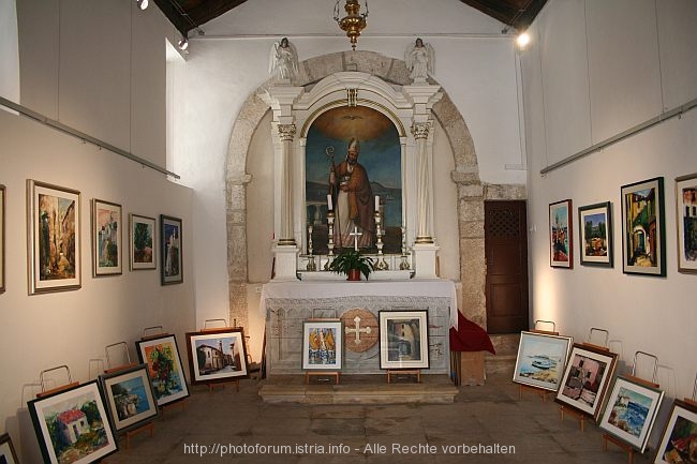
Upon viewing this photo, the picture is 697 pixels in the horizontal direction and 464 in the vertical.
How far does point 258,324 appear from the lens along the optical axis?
8.58 meters

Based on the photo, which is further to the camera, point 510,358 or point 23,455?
point 510,358

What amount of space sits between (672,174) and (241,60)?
6.21m

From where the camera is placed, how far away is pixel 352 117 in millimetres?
8719

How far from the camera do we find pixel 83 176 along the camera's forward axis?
5367 millimetres

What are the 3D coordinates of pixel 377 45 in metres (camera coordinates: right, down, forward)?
(0.44, -2.78, 8.79)

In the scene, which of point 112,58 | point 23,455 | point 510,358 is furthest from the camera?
point 510,358

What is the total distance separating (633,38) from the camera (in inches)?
209

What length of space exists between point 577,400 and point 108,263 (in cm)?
473

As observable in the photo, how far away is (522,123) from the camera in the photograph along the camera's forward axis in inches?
341

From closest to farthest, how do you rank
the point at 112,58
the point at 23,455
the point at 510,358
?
the point at 23,455 → the point at 112,58 → the point at 510,358

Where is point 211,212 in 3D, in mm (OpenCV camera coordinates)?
(-2006, -283, 8641)

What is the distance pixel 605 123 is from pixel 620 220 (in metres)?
1.02

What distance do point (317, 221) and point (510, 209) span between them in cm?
283

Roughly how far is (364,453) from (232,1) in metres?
6.74

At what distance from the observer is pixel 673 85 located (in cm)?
468

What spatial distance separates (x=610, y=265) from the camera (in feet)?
19.0

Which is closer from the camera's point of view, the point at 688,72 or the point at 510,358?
the point at 688,72

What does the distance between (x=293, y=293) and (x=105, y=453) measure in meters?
3.11

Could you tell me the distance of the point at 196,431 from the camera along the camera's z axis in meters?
5.61

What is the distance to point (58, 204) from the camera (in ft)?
16.0

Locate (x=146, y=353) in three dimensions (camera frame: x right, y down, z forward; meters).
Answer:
(-2.10, 1.26, 6.12)

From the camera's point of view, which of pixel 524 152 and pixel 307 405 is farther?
pixel 524 152
